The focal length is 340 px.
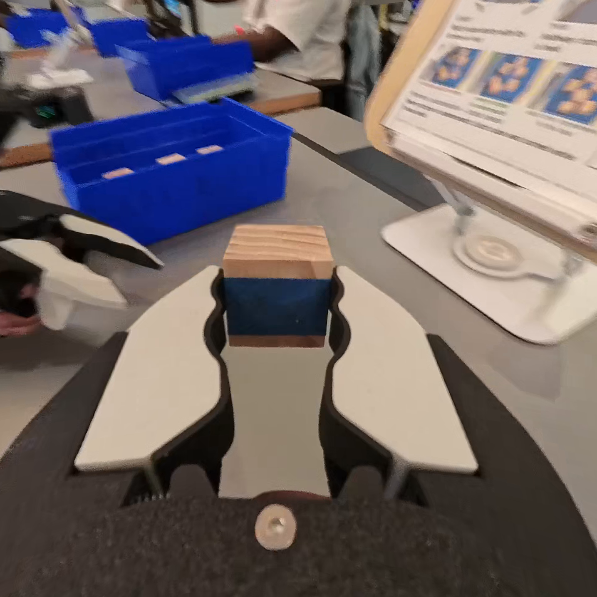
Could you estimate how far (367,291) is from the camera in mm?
111

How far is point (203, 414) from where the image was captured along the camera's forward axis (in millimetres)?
69

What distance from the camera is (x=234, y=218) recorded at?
48.3cm

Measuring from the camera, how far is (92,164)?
1.628 ft

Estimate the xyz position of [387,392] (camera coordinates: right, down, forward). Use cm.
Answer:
(2.0, 2.1, 7.7)

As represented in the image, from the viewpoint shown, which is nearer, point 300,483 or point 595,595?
point 595,595

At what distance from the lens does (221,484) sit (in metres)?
0.234

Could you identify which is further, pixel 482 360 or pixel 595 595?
pixel 482 360

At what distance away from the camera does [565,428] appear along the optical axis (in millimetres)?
270

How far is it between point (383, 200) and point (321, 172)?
0.136 meters

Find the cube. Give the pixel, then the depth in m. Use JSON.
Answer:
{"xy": [277, 285], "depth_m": 0.119}

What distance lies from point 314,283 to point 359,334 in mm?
32

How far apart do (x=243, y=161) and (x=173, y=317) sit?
387 millimetres

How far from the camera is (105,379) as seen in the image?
0.075 m

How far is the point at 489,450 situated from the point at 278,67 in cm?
139.5

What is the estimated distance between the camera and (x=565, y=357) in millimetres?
317

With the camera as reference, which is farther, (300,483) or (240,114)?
(240,114)

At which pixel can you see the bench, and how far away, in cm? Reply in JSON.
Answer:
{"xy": [546, 429], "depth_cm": 27.0}

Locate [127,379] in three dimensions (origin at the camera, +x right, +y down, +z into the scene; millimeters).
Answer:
(-40, 19, 75)
